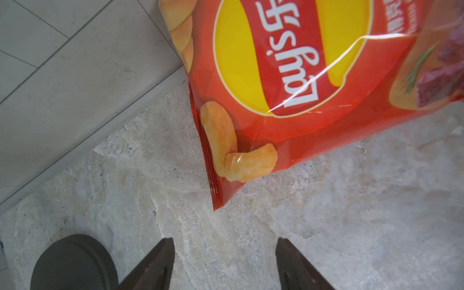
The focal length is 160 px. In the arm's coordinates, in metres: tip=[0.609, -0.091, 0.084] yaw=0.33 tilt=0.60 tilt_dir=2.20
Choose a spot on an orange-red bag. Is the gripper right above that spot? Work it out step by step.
Orange-red bag: at (308, 75)
Going straight down, the gripper lands at: (239, 213)
Error right in the picture ≈ 0.049 m
Error up in the picture ≈ 0.091 m
Picture right, in the arm's axes = (cos(yaw), sin(yaw)) = (cos(0.33), sin(0.33)) = (0.946, 0.324)
Picture up, in the arm's axes = (-sin(yaw), cos(yaw)) = (-0.324, 0.946)
Move = error right · picture right + error up · picture up = 0.049 · (0.946, 0.324) + 0.091 · (-0.324, 0.946) = (0.017, 0.102) m
Goal = tip + move = (0.609, -0.091) + (0.017, 0.102) = (0.626, 0.011) m
Distance to move = √(0.017² + 0.102²) = 0.103 m
Lined up (within 0.02 m)? 0.103 ≥ 0.02, so no
